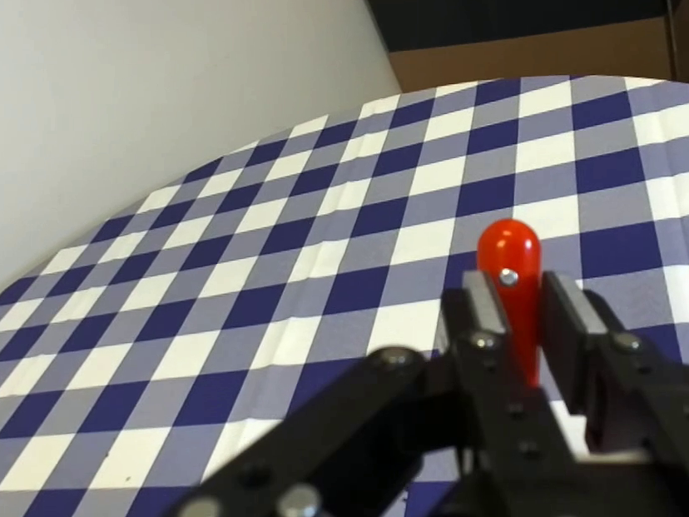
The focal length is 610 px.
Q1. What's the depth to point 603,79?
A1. 494 millimetres

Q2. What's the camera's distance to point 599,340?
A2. 125 millimetres

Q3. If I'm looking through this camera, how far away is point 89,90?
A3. 834 millimetres

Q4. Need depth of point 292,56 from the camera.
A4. 1098 millimetres

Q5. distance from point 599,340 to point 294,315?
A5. 331 millimetres

